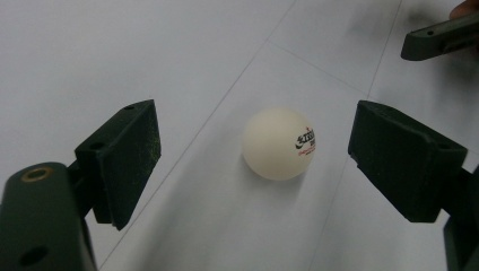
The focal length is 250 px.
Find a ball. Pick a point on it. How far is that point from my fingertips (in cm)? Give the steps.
Where the fingertips would meet: pixel (250, 125), depth: about 10.8 cm
Ball: pixel (278, 145), depth: about 11.8 cm
Ahead = object depth - fingertip depth = 11.8 - 10.8 = 1.0 cm
Right of the fingertips: about 1.4 cm
Down from the fingertips: about 0.9 cm
Straight-line distance = sqrt(ahead^2 + right^2 + down^2) = sqrt(1.0^2 + 1.4^2 + 0.9^2) = 1.9 cm
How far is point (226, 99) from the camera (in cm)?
16.7
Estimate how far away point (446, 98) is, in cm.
20.7
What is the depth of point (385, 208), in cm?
15.1
